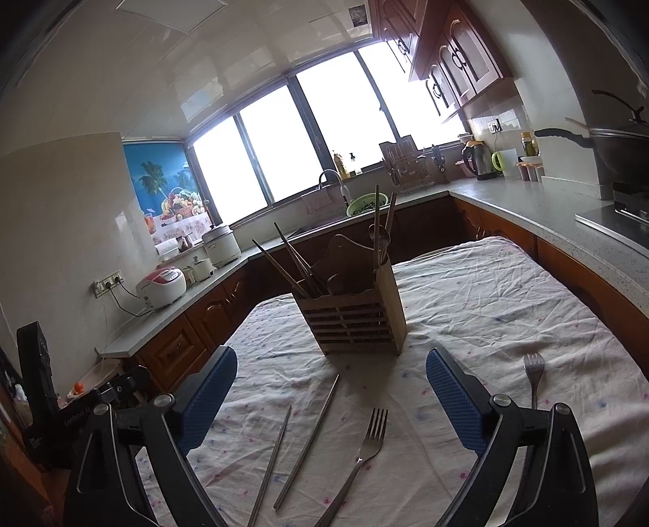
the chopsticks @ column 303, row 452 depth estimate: 24.6 centimeters.
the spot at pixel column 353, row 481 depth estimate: 19.2 centimeters.
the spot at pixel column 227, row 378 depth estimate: 10.0 centimeters.
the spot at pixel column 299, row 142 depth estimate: 205.8 centimeters.
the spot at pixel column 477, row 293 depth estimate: 40.2 centimeters.
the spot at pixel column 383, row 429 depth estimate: 24.3 centimeters.
